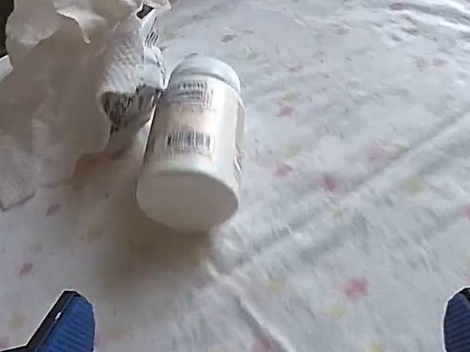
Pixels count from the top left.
In which direction, right or left, would the white paper towel near (80, 53) travel across the frame if it were brought toward the middle?
Options: left | right
Answer: right
Does dragging the white paper towel near (80, 53) leftward take it away from the middle of the image?
Options: yes | no
Answer: yes
